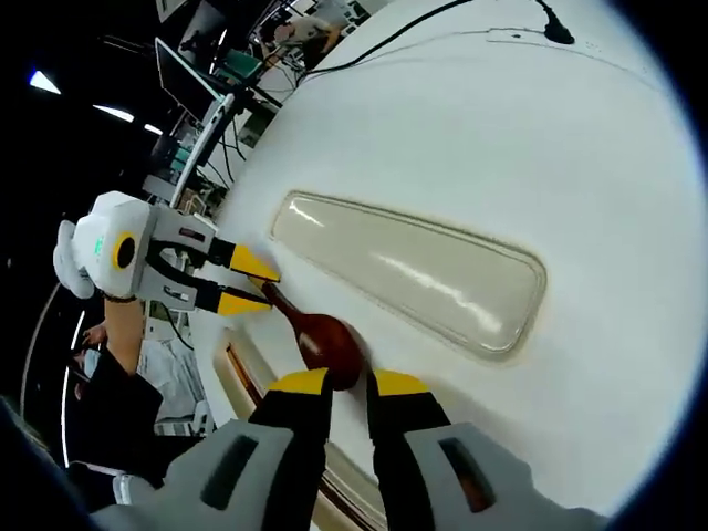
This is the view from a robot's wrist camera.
nearer of the spot at pixel [197, 252] and the spoon bowl near [330, 337]:
spoon bowl near [330, 337]
further back: the spot at pixel [503, 156] or the spot at pixel [164, 184]:
spot at pixel [164, 184]
camera-to-spot at pixel [392, 175] distance (mm):
157
depth to the spot at pixel [461, 229] (mm):
114
